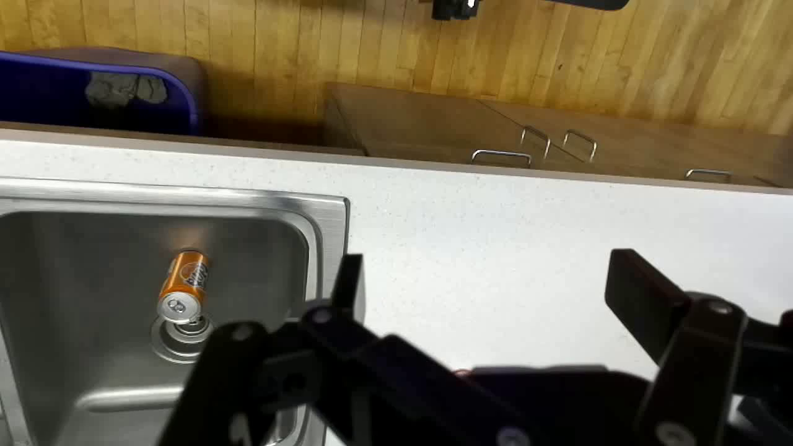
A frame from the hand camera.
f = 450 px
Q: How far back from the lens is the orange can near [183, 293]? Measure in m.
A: Somewhere near 0.604m.
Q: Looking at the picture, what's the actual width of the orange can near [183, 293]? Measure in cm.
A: Close to 5.6cm.
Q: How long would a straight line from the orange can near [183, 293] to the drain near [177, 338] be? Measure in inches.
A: Around 9.0in.
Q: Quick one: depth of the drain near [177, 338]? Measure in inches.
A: 30.8in from the camera.
